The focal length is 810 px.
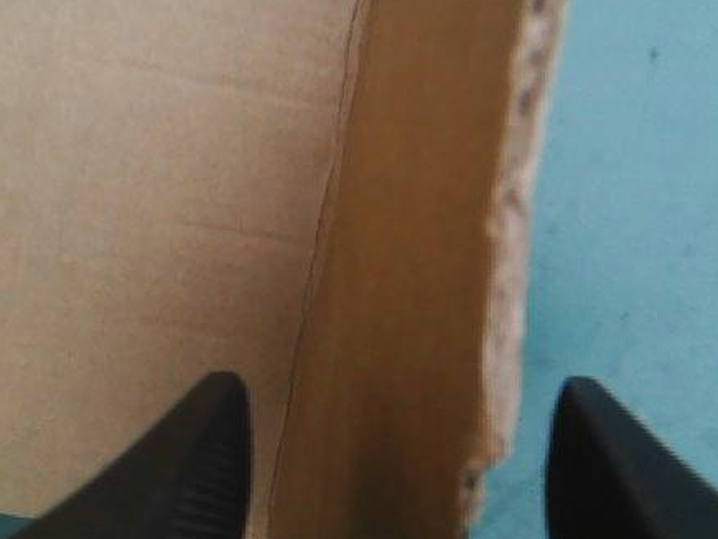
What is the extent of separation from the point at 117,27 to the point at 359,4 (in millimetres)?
48

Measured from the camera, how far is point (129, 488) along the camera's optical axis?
8.8cm

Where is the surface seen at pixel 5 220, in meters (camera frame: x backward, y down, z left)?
(-0.166, -0.010, 0.070)

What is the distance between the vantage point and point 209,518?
0.333 feet

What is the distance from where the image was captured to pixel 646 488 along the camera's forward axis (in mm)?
88

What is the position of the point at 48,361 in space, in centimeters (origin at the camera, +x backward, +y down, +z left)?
(-17.0, 1.8, 6.3)

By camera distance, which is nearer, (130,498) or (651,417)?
(130,498)

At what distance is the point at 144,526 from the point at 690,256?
13.1 cm

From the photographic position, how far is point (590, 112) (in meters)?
0.167

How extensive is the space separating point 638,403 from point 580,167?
0.171 ft

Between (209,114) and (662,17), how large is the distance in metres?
0.095

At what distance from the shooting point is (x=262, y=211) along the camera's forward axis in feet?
0.548

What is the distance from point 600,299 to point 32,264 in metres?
0.117

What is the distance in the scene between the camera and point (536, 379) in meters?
0.173

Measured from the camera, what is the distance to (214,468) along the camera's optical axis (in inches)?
4.01

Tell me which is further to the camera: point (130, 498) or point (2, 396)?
point (2, 396)

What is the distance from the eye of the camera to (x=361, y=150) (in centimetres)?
13.9

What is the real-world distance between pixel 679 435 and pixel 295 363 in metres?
0.084

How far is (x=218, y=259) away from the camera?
0.168m

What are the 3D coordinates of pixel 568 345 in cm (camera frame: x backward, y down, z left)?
(-17.3, 1.6, -4.5)

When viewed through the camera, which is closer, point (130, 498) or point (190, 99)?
point (130, 498)
